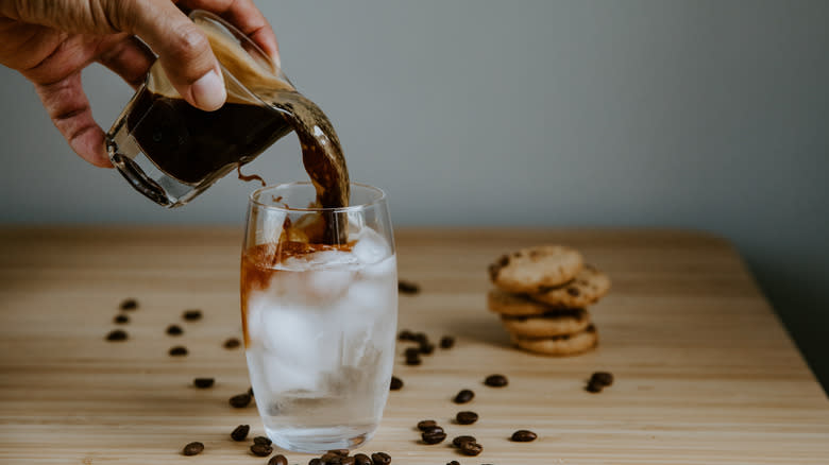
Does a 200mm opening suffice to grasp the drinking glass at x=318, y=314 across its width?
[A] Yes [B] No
[A] Yes

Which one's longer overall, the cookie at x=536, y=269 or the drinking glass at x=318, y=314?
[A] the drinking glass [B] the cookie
[A] the drinking glass

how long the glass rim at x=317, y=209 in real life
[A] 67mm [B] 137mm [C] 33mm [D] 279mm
[A] 67mm

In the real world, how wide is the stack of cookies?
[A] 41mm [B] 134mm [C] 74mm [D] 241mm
[C] 74mm

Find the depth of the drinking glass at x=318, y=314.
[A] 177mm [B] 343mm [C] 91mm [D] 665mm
[D] 665mm

